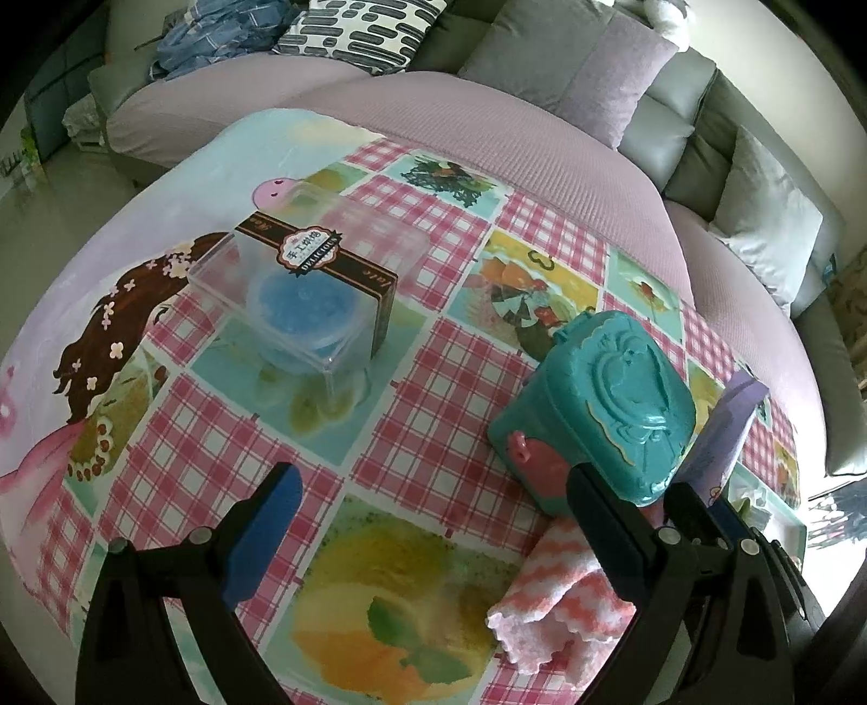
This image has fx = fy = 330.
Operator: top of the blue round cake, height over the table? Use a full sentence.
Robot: The top of the blue round cake is 60 mm above the table.
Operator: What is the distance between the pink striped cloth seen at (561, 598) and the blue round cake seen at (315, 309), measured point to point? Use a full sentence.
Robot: The distance of the pink striped cloth seen at (561, 598) from the blue round cake seen at (315, 309) is about 190 mm.
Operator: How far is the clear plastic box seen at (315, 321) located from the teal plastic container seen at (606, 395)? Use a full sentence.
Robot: The 3D distance between the clear plastic box seen at (315, 321) and the teal plastic container seen at (606, 395) comes to 125 mm.
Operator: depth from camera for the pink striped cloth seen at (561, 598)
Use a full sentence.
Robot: Relative to the camera, the pink striped cloth seen at (561, 598) sits at a depth of 136 mm.
